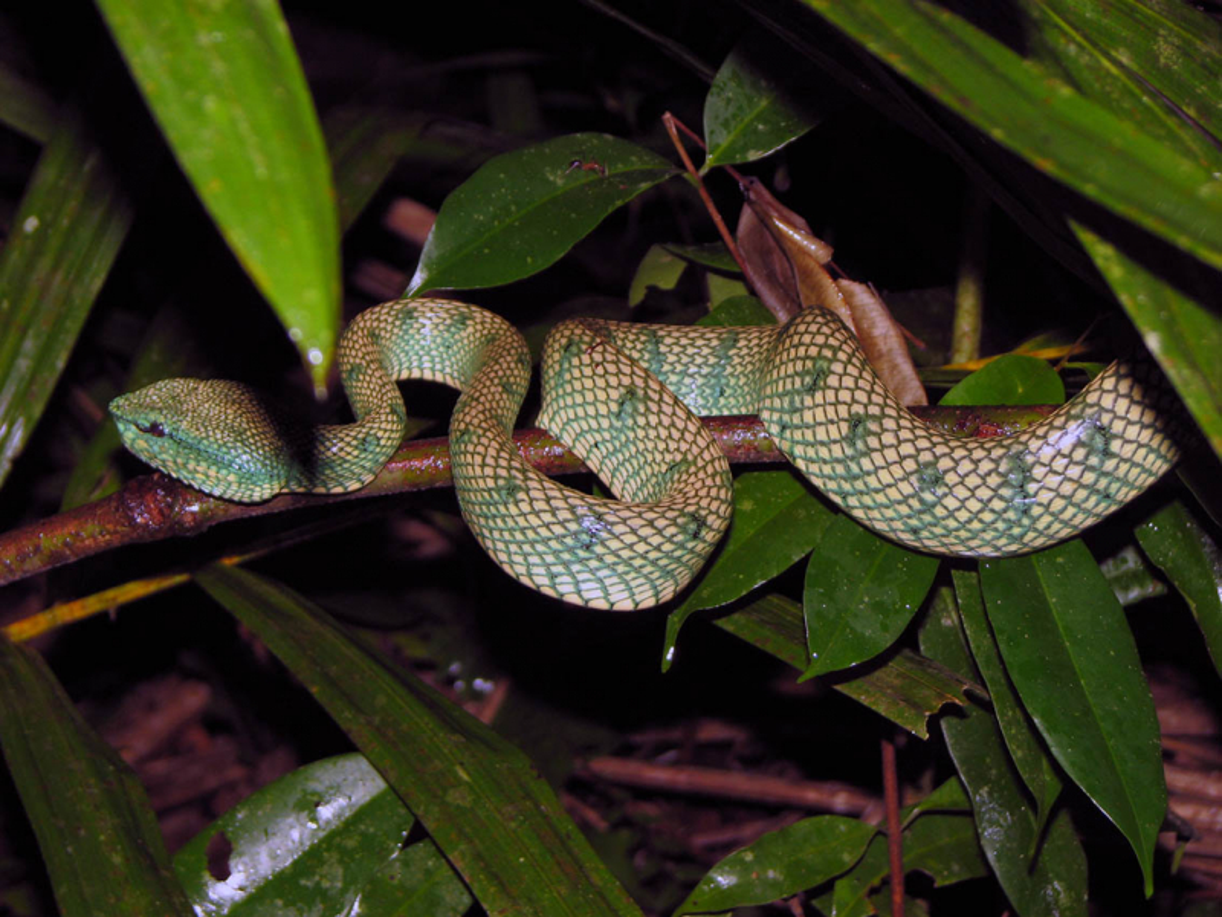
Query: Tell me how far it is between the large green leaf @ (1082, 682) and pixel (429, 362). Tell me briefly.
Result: ~20.0 centimetres
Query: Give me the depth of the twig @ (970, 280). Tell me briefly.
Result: I'd estimate 30.0 centimetres.
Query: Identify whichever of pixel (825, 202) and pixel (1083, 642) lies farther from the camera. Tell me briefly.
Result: The more distant is pixel (825, 202).
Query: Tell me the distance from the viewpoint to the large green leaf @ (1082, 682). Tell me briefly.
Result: About 23.3 centimetres from the camera.
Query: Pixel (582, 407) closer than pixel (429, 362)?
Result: yes
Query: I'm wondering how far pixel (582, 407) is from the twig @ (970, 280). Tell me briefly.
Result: Around 11.0 centimetres.
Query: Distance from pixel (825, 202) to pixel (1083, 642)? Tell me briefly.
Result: Somewhere around 18.5 centimetres.
